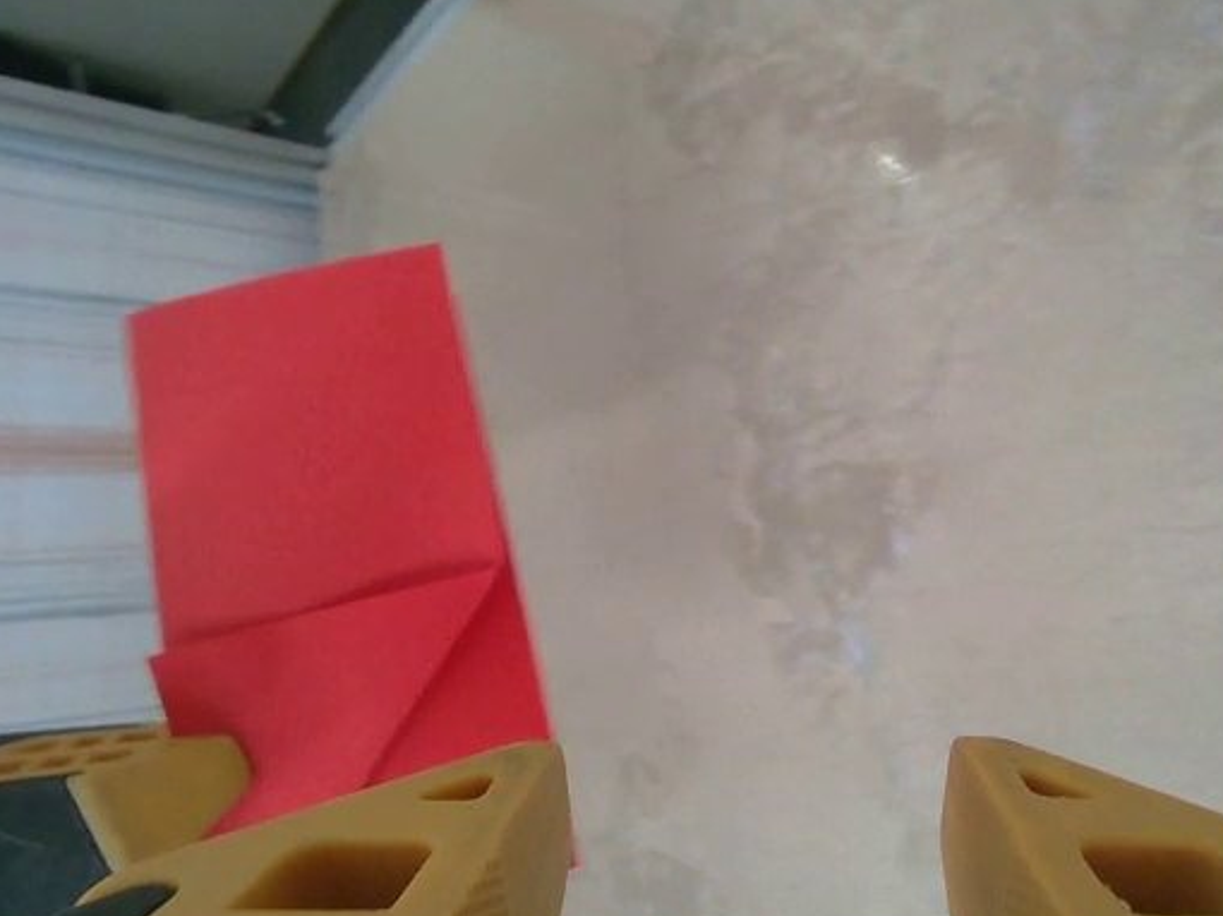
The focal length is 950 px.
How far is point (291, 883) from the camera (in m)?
0.069
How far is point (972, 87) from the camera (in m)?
0.303
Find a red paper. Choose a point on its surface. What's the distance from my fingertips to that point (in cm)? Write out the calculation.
Where the fingertips would meet: pixel (759, 783), depth: about 9.4 cm
Red paper: pixel (344, 629), depth: about 26.4 cm
Ahead = object depth - fingertip depth = 26.4 - 9.4 = 17.0 cm
Right of the fingertips: about -11.5 cm
Down from the fingertips: about 1.9 cm
Distance = sqrt(ahead^2 + right^2 + down^2) = sqrt(17.0^2 + (-11.5)^2 + 1.9^2) = 20.6 cm
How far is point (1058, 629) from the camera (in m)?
0.276
